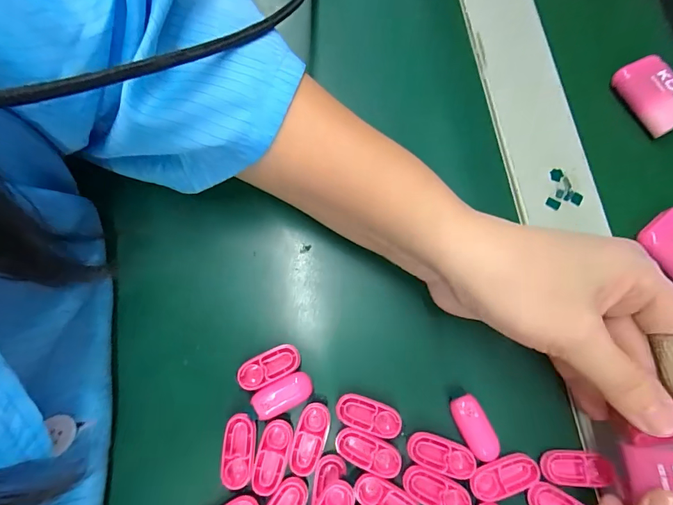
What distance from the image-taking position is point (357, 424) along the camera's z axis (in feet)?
0.677

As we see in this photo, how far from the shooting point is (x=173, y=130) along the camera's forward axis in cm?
17.9

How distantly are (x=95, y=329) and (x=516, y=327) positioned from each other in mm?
203

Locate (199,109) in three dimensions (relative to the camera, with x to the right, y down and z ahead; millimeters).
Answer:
(-61, -63, 178)

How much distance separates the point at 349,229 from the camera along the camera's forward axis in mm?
206

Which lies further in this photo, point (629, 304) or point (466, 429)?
point (466, 429)

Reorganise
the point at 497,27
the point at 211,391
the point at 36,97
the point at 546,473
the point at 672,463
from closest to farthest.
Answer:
the point at 36,97, the point at 672,463, the point at 546,473, the point at 211,391, the point at 497,27

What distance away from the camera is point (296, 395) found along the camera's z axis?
0.212m

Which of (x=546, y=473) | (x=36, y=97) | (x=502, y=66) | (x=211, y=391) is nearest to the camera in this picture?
(x=36, y=97)

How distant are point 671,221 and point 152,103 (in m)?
0.285

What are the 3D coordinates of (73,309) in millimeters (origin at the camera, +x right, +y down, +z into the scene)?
(-128, 28, 196)

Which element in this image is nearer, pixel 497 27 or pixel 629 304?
pixel 629 304

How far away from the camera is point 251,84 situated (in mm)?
183

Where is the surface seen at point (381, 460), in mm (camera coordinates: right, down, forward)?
(23, 105, 202)

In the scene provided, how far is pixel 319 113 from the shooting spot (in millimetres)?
191

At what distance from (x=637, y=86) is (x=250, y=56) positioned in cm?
24.5

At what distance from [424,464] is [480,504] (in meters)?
0.032

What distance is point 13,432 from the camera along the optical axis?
0.152 meters

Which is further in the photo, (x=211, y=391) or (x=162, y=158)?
(x=211, y=391)

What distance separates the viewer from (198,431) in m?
0.234

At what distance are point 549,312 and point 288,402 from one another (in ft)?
0.436

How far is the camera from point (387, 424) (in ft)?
0.677

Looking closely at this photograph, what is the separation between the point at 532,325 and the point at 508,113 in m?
0.528
